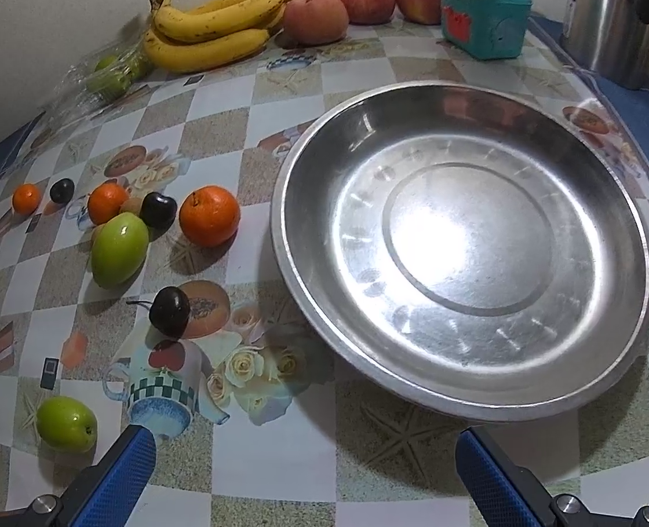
Between point (375, 431) and the steel dish located at (462, 271), what's closest to the camera? point (375, 431)
Point (517, 140) from the steel dish located at (462, 271), distance? A rough figure will do. 12 cm
Please tell me the depth of point (48, 406) as seen from the camera. A rough figure will do. 16 cm
At what distance from the camera does point (517, 140) appear? A rough figure will do. 23 cm
Identify the one closer to the camera: point (445, 505) or point (57, 467). point (445, 505)
In this image, is point (602, 416) over 32 cm away from the camera? Write 1 for yes and 0 for no. 0
Estimate the camera's range to point (265, 450). A rough figure will do. 16 cm
